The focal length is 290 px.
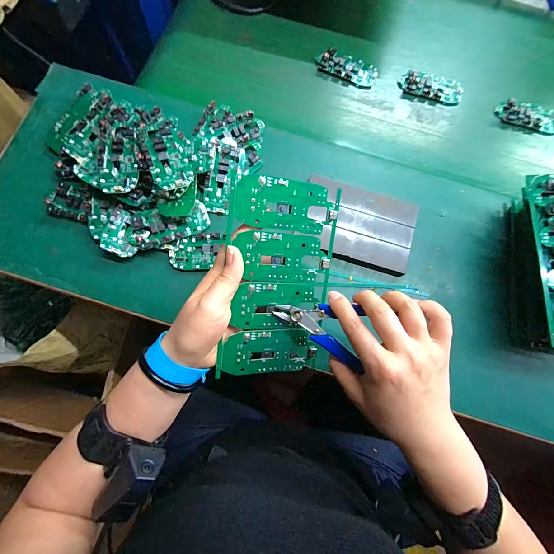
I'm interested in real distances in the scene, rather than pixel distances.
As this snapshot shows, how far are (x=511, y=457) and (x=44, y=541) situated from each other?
133.8 centimetres

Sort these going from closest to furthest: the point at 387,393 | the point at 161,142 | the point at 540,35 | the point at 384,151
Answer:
the point at 387,393
the point at 161,142
the point at 384,151
the point at 540,35

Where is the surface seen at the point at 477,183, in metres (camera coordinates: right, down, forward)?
(0.285, -0.133, 0.406)

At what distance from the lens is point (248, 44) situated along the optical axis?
1.488 feet

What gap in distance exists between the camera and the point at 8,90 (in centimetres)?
48.9

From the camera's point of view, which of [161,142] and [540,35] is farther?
[540,35]

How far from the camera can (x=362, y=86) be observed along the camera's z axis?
1.437 feet

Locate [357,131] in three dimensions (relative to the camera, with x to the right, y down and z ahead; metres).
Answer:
(0.117, -0.213, 0.417)

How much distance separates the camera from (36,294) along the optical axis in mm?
565

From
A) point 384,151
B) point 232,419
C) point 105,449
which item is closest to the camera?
point 105,449

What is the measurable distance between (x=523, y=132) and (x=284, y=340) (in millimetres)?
477

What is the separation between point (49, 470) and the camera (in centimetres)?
25.7

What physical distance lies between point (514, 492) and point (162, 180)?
1.41 meters

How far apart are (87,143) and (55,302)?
0.36 metres

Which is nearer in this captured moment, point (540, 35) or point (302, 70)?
point (302, 70)

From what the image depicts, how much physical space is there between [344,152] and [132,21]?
570 millimetres

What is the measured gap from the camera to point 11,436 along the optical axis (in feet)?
2.08

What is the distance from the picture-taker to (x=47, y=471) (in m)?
0.26

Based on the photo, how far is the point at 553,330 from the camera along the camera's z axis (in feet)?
0.94

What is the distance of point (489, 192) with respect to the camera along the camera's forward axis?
0.41 m

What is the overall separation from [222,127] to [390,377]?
0.36 metres

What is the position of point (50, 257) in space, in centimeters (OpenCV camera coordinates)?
(-27.6, -2.3, 34.8)
